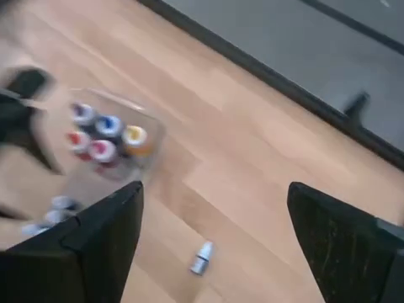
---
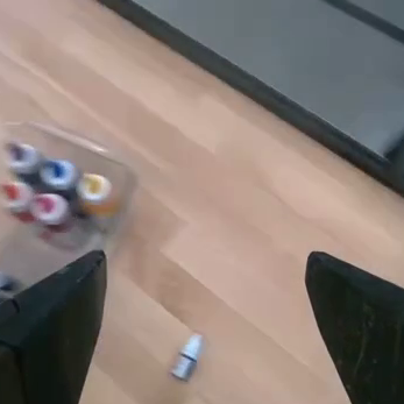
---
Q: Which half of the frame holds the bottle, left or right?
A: Left
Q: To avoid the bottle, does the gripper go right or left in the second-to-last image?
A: Right
